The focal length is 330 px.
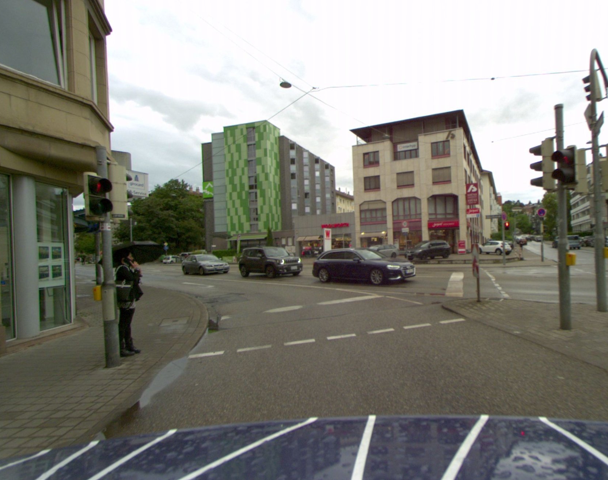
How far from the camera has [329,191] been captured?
74.7 metres

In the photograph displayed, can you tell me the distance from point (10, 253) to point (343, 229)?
37.3 meters

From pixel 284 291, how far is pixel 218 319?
4.28 meters

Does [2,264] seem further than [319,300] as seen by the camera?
No

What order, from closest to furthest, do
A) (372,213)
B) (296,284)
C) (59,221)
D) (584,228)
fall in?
(59,221) < (296,284) < (372,213) < (584,228)

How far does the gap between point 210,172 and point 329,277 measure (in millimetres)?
54754

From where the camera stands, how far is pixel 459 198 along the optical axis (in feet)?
124

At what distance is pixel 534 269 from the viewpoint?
1694 centimetres

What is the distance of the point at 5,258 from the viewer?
22.0 ft

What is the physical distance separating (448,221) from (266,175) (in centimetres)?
3171

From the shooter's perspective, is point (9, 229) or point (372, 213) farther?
point (372, 213)

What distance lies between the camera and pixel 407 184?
37919mm

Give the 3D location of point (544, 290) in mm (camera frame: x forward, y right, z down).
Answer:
(8977, 7484, 1571)

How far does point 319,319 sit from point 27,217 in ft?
18.3

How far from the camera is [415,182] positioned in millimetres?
37293

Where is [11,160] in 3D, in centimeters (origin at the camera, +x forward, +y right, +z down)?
(648, -449, -125)

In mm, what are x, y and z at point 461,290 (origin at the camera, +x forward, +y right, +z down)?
(10155, 5275, 1679)

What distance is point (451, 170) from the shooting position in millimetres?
34970

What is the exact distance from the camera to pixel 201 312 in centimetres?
986

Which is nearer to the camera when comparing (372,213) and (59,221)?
(59,221)

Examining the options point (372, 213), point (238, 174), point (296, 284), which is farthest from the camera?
point (238, 174)

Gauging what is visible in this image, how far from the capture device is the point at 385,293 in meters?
10.8

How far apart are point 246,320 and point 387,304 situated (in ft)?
12.0
